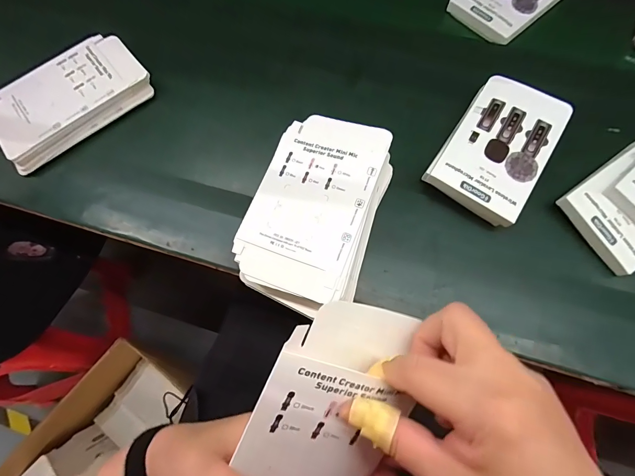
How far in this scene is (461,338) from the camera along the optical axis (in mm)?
186

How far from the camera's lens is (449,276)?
15.30 inches

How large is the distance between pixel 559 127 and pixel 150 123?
508 mm

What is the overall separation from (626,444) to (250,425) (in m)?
1.260

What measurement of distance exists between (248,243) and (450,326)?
0.729 ft

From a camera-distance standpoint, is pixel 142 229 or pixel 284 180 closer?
pixel 284 180

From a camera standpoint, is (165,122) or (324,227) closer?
(324,227)

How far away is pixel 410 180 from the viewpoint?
0.417m

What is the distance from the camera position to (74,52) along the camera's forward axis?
0.475 metres

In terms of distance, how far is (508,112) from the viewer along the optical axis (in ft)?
1.319

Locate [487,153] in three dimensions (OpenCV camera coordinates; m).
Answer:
(0.190, -0.094, 0.387)

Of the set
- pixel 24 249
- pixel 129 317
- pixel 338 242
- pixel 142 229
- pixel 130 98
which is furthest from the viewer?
pixel 129 317

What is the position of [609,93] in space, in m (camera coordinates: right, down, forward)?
(0.447, -0.222, 0.531)

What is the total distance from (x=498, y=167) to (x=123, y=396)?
1.016m

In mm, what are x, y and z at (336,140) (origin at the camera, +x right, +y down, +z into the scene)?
(21, -106, 379)

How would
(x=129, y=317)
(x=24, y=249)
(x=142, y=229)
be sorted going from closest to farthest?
(x=142, y=229), (x=24, y=249), (x=129, y=317)

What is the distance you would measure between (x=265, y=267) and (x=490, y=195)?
25.0cm

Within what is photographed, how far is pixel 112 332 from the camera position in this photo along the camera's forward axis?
1.030m

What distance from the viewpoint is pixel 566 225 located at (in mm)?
395

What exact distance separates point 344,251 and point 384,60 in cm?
32.6

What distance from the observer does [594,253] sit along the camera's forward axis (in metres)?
0.387

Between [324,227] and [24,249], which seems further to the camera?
[24,249]

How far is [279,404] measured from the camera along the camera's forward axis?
0.643ft
